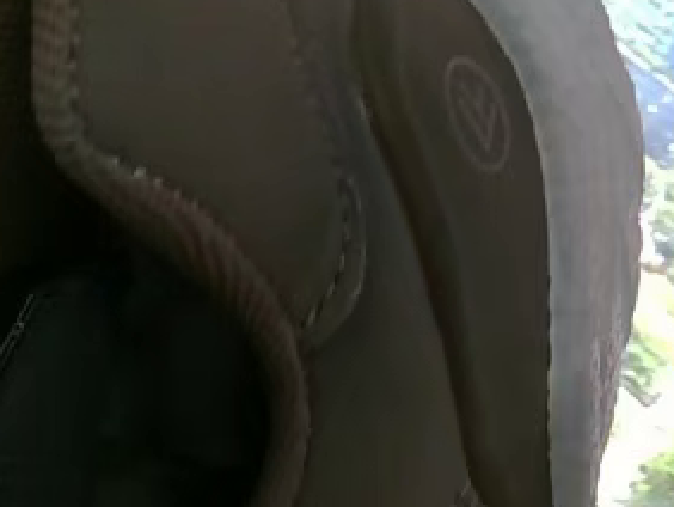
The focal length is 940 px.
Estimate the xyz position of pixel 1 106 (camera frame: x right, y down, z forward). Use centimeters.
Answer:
(-2.8, -1.2, 7.7)

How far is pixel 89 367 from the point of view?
8.2cm

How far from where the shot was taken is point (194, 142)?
0.259 feet

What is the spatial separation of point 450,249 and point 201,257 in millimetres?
36

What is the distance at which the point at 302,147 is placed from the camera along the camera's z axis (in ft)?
0.295

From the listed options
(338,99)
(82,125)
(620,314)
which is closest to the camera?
(82,125)

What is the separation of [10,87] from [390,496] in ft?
0.166

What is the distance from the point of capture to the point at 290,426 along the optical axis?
82mm

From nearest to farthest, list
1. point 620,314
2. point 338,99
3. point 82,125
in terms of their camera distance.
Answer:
point 82,125
point 338,99
point 620,314

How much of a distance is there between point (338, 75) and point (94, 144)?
1.39 inches

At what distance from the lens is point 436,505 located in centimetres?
9.3

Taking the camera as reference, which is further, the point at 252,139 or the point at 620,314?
the point at 620,314

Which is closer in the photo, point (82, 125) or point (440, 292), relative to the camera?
point (82, 125)

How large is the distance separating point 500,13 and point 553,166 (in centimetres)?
2.6

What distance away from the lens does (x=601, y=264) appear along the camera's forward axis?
13.4cm

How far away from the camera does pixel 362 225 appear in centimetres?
9.4

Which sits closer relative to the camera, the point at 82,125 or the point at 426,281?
the point at 82,125

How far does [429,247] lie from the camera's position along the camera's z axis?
0.104m

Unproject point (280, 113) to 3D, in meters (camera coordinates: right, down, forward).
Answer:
(-0.005, -0.013, 0.089)

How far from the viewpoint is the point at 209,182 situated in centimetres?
7.9

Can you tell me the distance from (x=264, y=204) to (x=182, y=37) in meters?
0.016

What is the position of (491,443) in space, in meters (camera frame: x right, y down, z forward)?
(0.016, 0.020, 0.100)

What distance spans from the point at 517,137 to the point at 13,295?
0.074 meters
